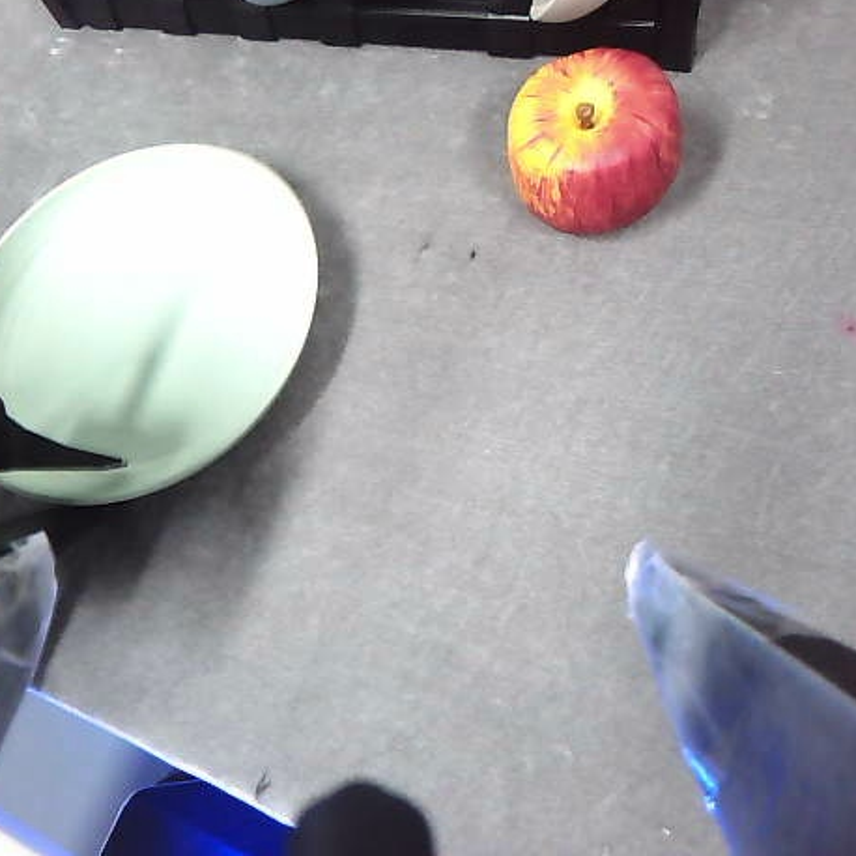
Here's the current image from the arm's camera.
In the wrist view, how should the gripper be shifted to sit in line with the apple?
Relative to where the gripper currently aims, the apple lies 0.098 metres right and 0.049 metres up.
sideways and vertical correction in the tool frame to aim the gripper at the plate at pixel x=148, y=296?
To line the gripper up with the plate at pixel x=148, y=296 in its own frame, it should move 0.104 metres left and 0.035 metres down.
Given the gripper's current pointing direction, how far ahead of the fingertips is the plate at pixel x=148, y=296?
For the fingertips to be even with the plate, the arm must advance 0.320 metres.
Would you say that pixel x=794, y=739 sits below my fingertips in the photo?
Yes.
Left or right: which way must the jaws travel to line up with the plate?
Relative to the end effector, the plate falls on the left.
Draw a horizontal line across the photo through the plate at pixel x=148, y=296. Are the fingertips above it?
No.
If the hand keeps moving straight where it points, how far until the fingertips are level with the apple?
Counting only the direction the gripper points, the apple is ahead of the jaw tips by 0.232 metres.
